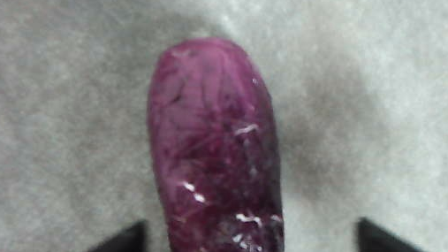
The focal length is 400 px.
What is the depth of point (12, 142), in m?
0.142
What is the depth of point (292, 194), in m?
0.151
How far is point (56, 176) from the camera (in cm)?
14.4
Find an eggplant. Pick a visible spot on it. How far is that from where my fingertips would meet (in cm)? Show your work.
Where the fingertips would meet: at (251, 232), depth ≈ 13.3 cm
Eggplant: at (219, 231), depth ≈ 11.0 cm
Ahead = object depth - fingertip depth = 11.0 - 13.3 = -2.3 cm
Right of the fingertips ≈ -0.9 cm
Down from the fingertips ≈ -0.5 cm
Straight-line distance = √(ahead² + right² + down²) = √((-2.3)² + (-0.9)² + (-0.5)²) = 2.5 cm
